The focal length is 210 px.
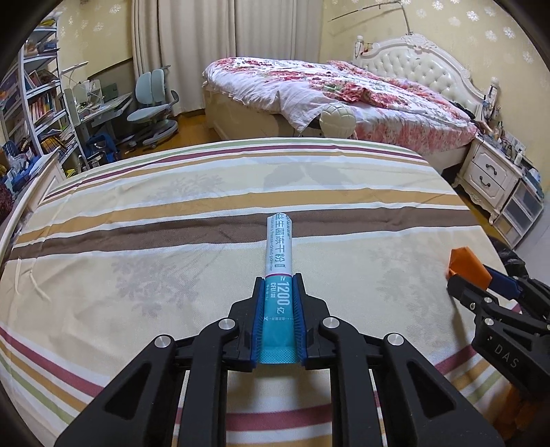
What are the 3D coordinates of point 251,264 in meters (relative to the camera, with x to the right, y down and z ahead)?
(-0.019, 0.024, 0.148)

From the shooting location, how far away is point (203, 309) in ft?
0.406

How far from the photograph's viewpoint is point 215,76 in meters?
1.125

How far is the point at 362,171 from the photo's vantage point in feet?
0.775

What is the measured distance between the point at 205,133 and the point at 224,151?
6.202 ft

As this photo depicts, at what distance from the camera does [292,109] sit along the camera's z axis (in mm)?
504

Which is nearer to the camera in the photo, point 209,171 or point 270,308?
point 270,308

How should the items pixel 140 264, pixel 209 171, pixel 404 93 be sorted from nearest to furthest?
pixel 140 264, pixel 209 171, pixel 404 93

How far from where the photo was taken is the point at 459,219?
189mm

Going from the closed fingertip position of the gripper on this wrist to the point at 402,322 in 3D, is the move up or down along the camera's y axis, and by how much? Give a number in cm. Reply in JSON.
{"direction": "down", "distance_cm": 2.7}

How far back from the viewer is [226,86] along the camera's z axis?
2.926 feet

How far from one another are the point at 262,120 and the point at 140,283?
773mm

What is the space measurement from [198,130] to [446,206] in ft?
7.290

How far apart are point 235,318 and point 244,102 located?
86.0cm

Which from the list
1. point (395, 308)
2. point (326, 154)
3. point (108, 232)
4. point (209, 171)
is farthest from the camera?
point (326, 154)

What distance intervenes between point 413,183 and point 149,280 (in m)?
0.306

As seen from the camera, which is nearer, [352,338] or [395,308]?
[352,338]

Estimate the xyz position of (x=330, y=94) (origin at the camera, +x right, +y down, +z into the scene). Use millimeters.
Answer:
(150, -392, 497)

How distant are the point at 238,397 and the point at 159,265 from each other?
11.0 cm

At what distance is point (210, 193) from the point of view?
0.665 ft

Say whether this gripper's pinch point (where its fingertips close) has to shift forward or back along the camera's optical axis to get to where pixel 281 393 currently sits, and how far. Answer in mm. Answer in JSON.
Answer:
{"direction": "back", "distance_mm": 40}

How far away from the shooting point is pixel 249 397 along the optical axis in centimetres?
8.8

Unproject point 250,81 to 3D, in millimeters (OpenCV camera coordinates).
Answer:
(-123, -661, 755)

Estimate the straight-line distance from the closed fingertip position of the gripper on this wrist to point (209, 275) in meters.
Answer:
0.049

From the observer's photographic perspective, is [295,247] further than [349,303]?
Yes

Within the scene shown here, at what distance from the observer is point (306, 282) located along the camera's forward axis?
139 mm

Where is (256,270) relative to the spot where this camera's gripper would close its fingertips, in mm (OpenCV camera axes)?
(-15, -7, 14)
